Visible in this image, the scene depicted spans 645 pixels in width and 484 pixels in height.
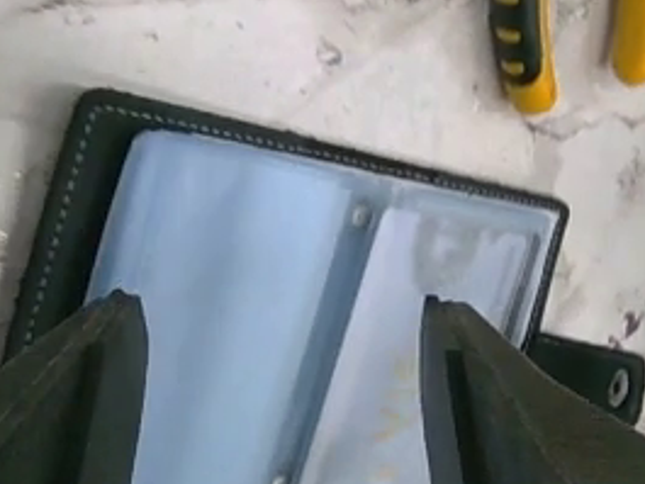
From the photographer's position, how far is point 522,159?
27.1 cm

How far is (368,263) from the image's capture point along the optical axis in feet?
0.77

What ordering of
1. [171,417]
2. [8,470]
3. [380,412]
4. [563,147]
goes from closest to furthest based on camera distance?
[8,470] < [171,417] < [380,412] < [563,147]

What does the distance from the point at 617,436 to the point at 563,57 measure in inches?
7.72

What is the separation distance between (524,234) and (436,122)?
4.2 centimetres

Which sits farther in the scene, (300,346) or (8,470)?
(300,346)

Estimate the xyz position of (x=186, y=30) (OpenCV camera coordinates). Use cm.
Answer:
(-2.9, -4.5, 20.2)

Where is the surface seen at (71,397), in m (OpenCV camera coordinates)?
(-0.029, 0.018, 0.109)

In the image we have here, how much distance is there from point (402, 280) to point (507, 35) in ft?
0.22

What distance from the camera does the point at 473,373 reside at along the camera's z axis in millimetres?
111

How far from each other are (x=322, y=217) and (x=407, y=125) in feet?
0.13

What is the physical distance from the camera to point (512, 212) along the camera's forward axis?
0.854 feet

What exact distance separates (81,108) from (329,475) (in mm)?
118

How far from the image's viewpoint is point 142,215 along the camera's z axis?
194mm

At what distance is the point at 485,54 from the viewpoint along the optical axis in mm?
252

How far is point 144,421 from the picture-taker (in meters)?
0.21

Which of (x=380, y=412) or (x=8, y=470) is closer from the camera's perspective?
(x=8, y=470)

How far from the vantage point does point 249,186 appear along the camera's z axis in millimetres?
210

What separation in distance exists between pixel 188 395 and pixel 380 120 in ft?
0.27

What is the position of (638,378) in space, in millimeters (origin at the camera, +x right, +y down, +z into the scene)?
(87, 37, 264)

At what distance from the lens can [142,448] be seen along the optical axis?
215 mm

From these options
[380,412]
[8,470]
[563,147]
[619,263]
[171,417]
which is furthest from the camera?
[619,263]

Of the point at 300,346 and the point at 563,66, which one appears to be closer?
the point at 300,346
